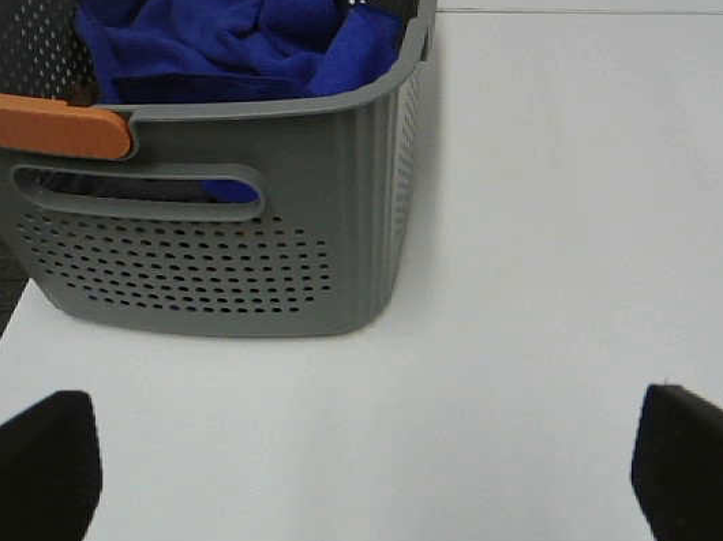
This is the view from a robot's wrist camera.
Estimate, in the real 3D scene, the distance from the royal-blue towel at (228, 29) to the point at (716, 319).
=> ~40.2 cm
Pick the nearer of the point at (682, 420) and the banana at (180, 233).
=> I can't answer that: there isn't a banana in the photo.
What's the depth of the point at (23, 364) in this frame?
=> The point at (23, 364) sits about 42.5 cm away.
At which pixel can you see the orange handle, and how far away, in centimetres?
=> (29, 121), 28.4 cm
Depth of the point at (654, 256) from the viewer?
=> The point at (654, 256) sits about 46.6 cm away.
